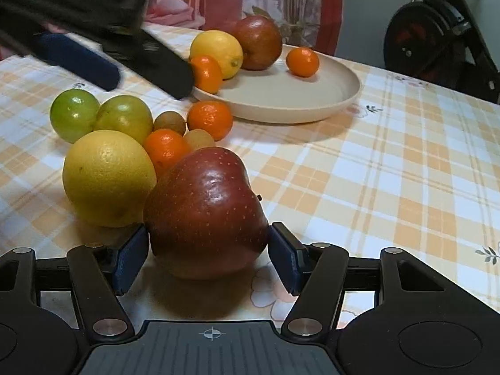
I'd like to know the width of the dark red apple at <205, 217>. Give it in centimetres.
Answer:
4.4 cm
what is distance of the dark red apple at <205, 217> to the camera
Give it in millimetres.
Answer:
115 mm
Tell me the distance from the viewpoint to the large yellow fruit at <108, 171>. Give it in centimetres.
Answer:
17.4 cm
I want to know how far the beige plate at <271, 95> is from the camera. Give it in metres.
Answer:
0.337 m
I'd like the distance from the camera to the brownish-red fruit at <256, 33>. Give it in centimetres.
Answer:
36.0 cm
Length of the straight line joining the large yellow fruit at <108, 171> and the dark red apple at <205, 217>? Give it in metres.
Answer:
0.081 m
